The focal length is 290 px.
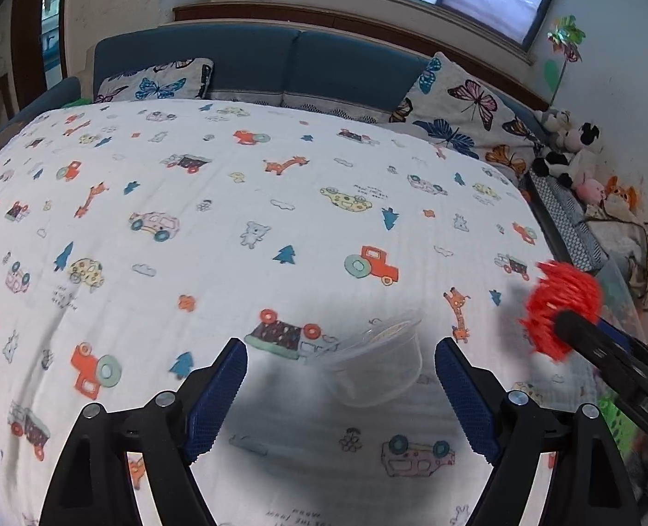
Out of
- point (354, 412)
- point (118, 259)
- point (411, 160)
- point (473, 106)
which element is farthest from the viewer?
point (473, 106)

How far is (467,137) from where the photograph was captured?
0.852 meters

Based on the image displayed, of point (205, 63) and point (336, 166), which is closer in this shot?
point (336, 166)

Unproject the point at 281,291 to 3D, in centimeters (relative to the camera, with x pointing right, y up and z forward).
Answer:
(-3.0, -2.0, 19.5)

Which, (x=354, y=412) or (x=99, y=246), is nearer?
(x=354, y=412)

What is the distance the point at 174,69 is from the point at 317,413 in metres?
1.235

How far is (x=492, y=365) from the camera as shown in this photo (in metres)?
0.187

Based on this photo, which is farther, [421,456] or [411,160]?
[411,160]

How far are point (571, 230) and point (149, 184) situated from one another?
45.30 inches

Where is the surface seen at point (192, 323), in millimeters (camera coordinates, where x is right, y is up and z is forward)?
(-86, -39, 168)

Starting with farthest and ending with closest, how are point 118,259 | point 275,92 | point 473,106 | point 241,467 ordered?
point 275,92 → point 473,106 → point 118,259 → point 241,467

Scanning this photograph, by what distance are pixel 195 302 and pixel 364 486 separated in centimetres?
15.8

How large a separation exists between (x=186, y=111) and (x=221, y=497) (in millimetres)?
431

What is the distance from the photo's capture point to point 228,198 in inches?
9.41

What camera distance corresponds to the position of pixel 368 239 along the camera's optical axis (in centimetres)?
24.1

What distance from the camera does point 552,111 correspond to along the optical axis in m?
0.820

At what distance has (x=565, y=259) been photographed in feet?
2.375

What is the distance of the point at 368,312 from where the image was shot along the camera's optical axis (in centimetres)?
19.8

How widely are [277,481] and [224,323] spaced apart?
0.103 meters

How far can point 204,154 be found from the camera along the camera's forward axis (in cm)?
27.3

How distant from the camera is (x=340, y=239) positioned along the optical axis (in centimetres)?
23.5

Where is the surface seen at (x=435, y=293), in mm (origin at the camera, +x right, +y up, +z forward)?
(91, -25, 219)

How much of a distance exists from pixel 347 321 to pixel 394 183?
18.2 cm
